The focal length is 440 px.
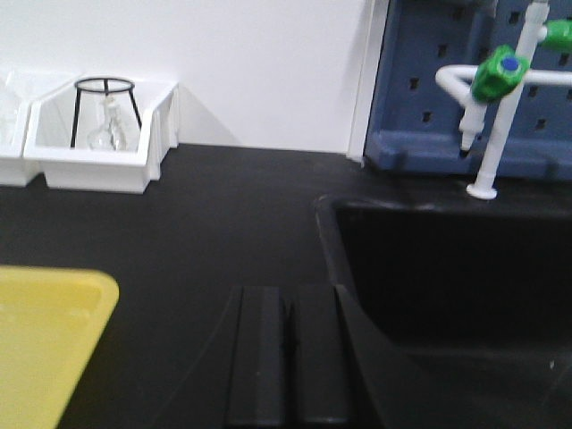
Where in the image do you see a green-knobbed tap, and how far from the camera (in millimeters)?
(492, 97), 452 millimeters

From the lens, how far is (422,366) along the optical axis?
694 mm

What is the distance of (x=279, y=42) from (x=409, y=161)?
0.294 metres

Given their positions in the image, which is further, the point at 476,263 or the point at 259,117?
the point at 259,117

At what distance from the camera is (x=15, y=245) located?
1.635 feet

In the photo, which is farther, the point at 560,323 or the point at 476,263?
the point at 560,323

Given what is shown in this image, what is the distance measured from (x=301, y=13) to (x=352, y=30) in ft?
0.292

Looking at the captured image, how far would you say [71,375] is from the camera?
30.9 centimetres

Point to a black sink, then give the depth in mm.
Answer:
[447, 267], 688 mm

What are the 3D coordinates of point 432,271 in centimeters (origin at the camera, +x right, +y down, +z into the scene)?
(22.8, 11.0, 68.9)

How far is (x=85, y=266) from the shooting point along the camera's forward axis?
0.473 metres

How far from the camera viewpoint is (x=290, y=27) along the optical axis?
2.399ft

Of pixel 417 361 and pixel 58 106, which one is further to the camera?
pixel 417 361

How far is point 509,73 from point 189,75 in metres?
0.518

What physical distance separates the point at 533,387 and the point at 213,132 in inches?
25.98

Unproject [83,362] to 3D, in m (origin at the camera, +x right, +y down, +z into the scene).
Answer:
(-0.145, 0.117, 0.321)

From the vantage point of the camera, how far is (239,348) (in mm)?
91

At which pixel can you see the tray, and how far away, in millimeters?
(45, 331), 389 millimeters

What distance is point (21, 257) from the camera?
1.573ft

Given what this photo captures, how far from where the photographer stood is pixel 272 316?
101mm
